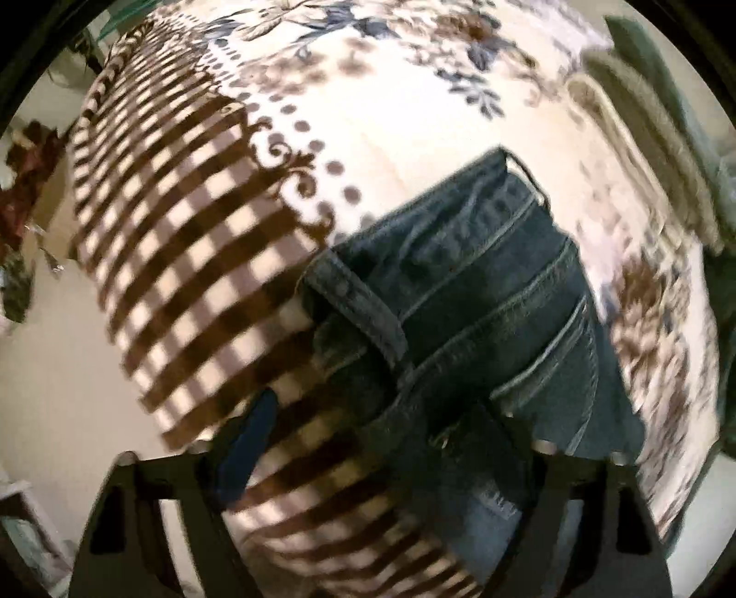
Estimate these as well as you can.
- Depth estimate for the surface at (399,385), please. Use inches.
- 5.4 inches
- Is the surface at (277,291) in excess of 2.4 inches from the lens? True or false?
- True
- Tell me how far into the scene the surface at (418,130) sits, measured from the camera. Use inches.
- 6.6 inches
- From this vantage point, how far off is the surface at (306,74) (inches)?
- 6.3 inches
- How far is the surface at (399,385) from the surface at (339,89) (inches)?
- 8.1 inches
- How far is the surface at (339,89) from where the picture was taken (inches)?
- 6.3 inches
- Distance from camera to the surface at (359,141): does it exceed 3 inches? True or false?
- True
